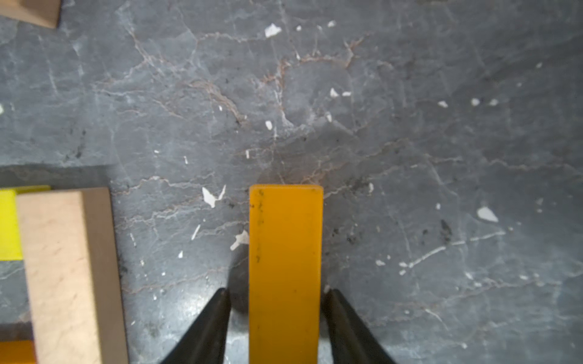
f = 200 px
What is the vertical displacement of the amber block at pixel <284, 239> from the gripper axis in the gripper's frame? Reply in plain English.
Answer: Viewed through the wrist-mounted camera, the amber block at pixel <284, 239> is displaced vertically from the gripper's boresight by 0.033 m up.
Side offset from my fingertips to the amber block at pixel <284, 239>? Reply in plain English.
Answer: The horizontal offset in the image from the tool tip to the amber block at pixel <284, 239> is 0.001 m to the right.
